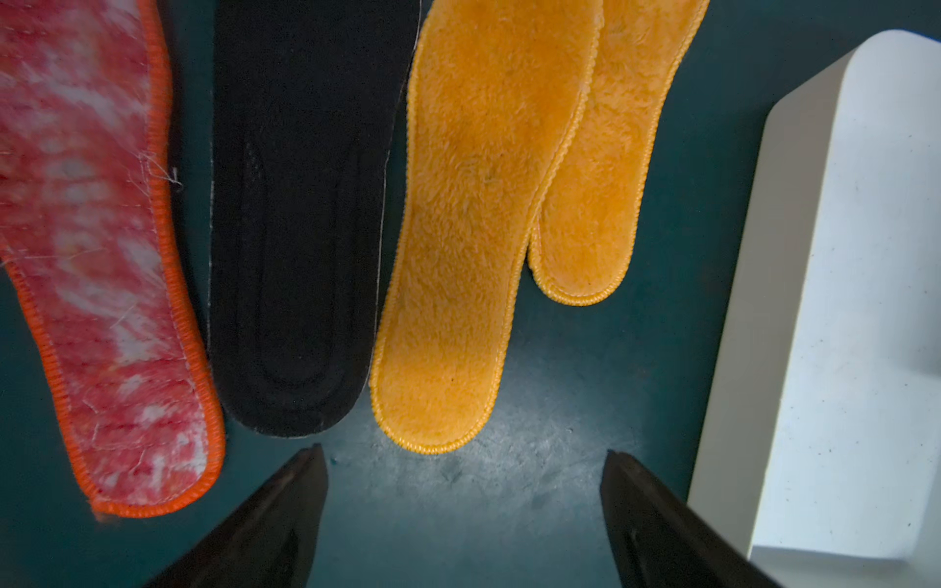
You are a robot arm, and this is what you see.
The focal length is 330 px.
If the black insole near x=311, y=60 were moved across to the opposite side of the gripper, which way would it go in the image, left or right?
right

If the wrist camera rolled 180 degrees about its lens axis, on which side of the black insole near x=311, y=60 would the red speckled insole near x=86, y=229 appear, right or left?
right

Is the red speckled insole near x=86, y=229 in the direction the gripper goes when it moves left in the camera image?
yes

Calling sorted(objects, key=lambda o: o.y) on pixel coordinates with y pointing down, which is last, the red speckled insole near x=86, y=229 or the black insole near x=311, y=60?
the red speckled insole

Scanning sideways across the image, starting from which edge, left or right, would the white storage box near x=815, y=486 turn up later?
left

